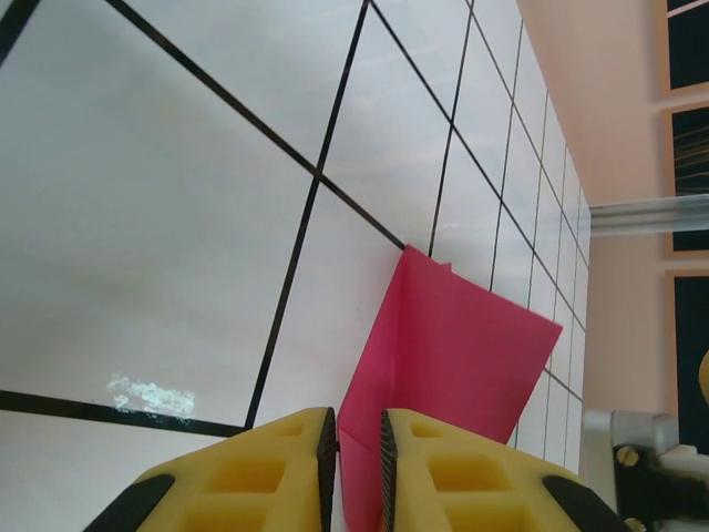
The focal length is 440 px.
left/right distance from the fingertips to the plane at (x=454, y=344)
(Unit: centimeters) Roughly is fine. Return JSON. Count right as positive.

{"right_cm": 5}

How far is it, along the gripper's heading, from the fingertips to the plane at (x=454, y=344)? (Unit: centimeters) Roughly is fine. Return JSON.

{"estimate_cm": 10}

